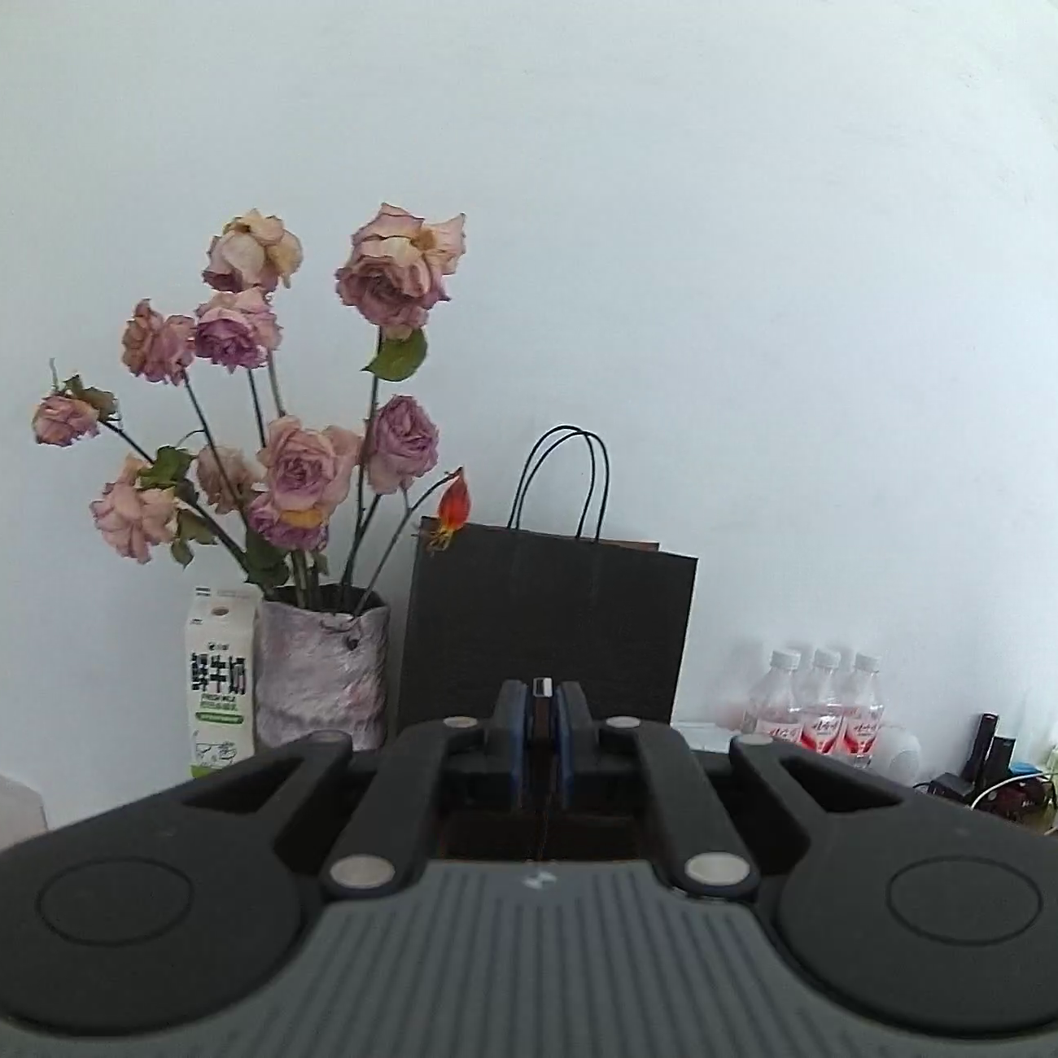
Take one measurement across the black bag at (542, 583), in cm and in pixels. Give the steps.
Actual size ~ 25.1 cm
Opposite edges: (413, 570), (690, 598)
Size in pixels = sqrt((690 - 413)**2 + (598 - 570)**2) = 278 px
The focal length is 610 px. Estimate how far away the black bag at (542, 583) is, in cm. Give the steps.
Distance from the camera = focal length * actual size / size in pixels = 610 * 25.1 / 278 = 55.1 cm
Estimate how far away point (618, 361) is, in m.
0.64
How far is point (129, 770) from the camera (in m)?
0.63
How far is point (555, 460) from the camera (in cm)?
63.7
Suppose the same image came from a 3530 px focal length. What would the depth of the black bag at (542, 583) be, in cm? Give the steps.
Distance from the camera = focal length * actual size / size in pixels = 3530 * 25.1 / 278 = 318.7 cm
